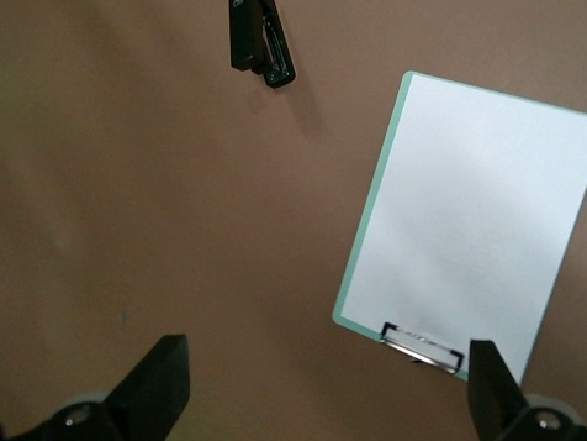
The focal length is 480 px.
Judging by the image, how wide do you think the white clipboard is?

Roughly 21.9 cm.

